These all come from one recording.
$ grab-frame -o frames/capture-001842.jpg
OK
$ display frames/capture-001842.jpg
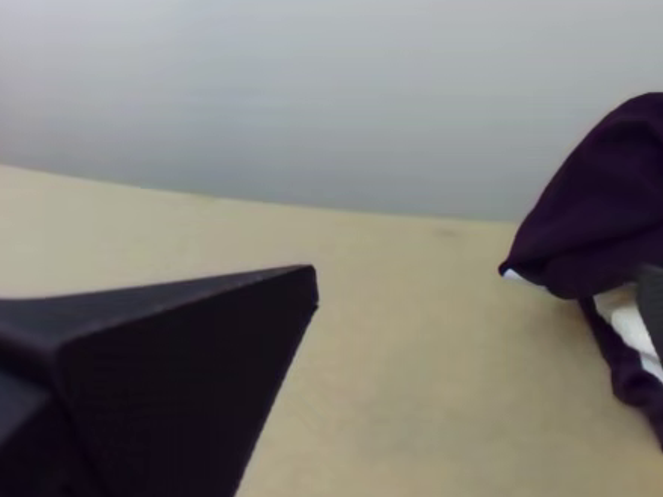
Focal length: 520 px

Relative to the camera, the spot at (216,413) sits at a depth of 80 millimeters.
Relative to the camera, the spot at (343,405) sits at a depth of 297 millimeters.
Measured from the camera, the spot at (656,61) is 514 millimeters away.
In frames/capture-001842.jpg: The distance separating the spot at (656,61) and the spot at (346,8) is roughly 406 millimeters.
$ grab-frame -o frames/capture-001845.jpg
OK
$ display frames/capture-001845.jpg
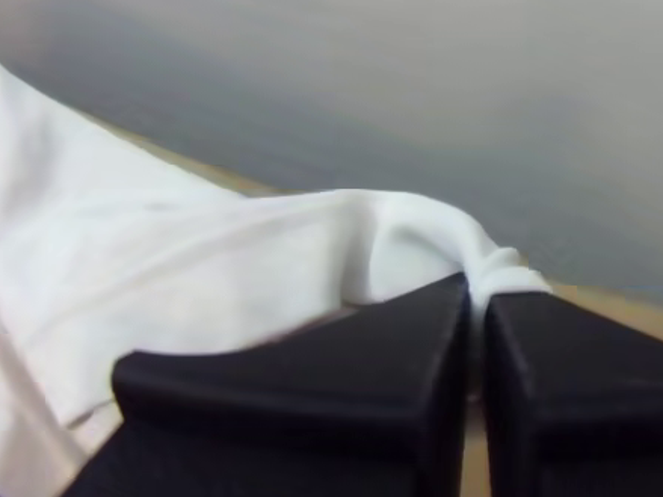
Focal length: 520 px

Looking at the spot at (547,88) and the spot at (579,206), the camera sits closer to the spot at (547,88).
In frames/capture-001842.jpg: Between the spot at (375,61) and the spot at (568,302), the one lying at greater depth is the spot at (375,61).
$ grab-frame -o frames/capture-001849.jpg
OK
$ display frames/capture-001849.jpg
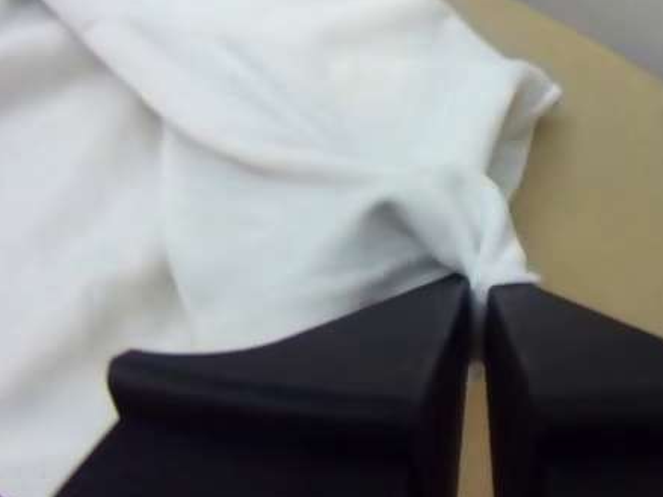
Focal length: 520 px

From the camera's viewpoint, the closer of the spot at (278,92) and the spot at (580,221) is the spot at (278,92).
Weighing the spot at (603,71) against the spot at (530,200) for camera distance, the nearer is the spot at (530,200).
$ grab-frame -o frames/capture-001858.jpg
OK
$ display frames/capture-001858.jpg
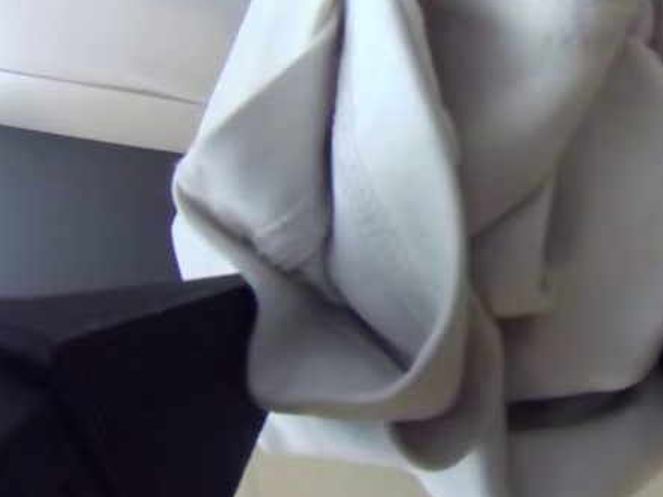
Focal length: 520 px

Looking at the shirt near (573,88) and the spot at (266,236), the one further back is the spot at (266,236).
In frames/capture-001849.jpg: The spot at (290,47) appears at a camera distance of 201 millimeters.
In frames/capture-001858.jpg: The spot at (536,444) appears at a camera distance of 86 millimeters.
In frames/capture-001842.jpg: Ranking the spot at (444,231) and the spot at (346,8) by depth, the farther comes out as the spot at (346,8).
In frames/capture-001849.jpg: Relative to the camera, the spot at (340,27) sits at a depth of 207 millimeters.
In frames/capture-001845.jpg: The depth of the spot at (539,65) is 386 millimeters.
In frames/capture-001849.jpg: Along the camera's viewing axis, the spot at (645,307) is 216 millimeters out.
